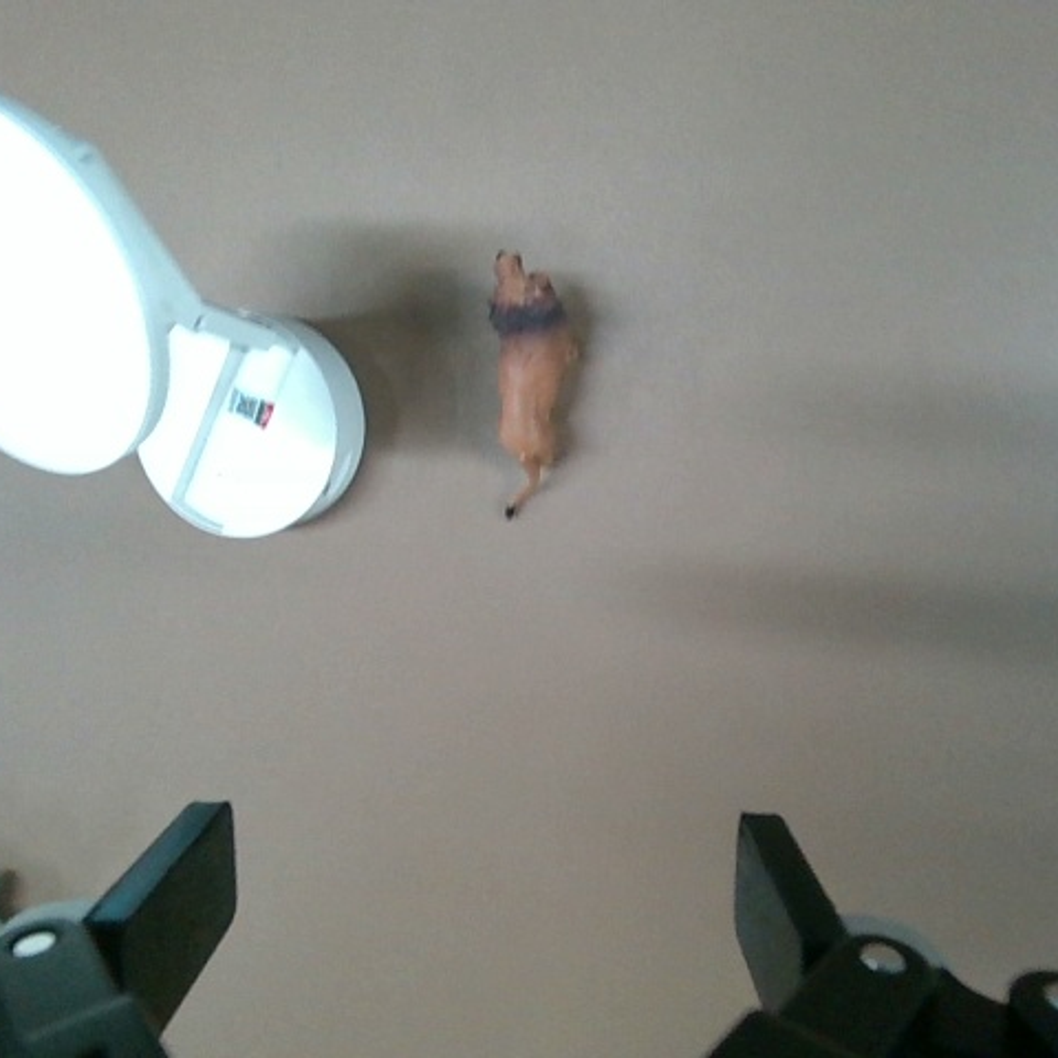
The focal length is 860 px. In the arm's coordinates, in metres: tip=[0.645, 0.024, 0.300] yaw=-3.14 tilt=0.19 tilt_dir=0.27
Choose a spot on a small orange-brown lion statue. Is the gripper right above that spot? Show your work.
Small orange-brown lion statue: pixel (525, 309)
Going straight down, the gripper lands at: (626, 578)
Offset right in the image ≈ -0.036 m
Offset up in the image ≈ 0.131 m
Image right, in the arm's axes = (cos(yaw), sin(yaw)) = (cos(-3.14), sin(-3.14)) = (-1.000, -0.002)
Image up, in the arm's axes = (-sin(yaw), cos(yaw)) = (0.002, -1.000)
Move = offset right × image right + offset up × image up = -0.036 × (-1.000, -0.002) + 0.131 × (0.002, -1.000) = (0.036, -0.131) m
Target = tip + move = (0.645, 0.024) + (0.036, -0.131) = (0.681, -0.107) m
Length of the move = √(0.036² + (-0.131)²) = 0.136 m
Lined up (within 0.02 m)? 0.136 ≥ 0.02, so no
